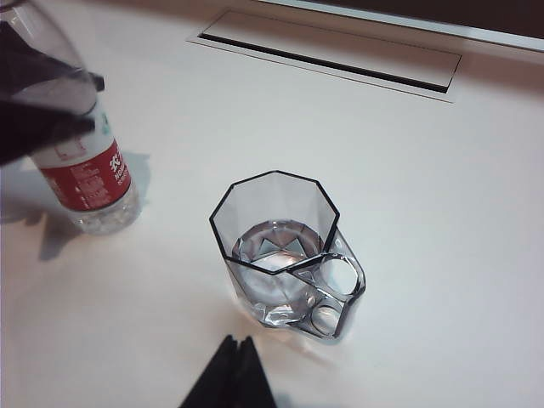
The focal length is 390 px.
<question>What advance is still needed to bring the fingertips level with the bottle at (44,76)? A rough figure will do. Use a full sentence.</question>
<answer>Ignoring sideways offset, the bottle at (44,76) is ahead of the fingertips along the tool axis by 20 cm.</answer>
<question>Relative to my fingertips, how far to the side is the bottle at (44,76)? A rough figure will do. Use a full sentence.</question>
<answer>Measured left/right from the fingertips, the bottle at (44,76) sits 15 cm left.</answer>
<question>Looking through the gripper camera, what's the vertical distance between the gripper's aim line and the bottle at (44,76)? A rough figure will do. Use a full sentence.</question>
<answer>Relative to where the jaws point in the wrist view, the bottle at (44,76) is 2 cm up.</answer>
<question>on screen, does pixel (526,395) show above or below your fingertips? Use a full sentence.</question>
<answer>Pixel (526,395) appears below the fingertips in the photo.</answer>
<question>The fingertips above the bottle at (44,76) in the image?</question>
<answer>No.</answer>
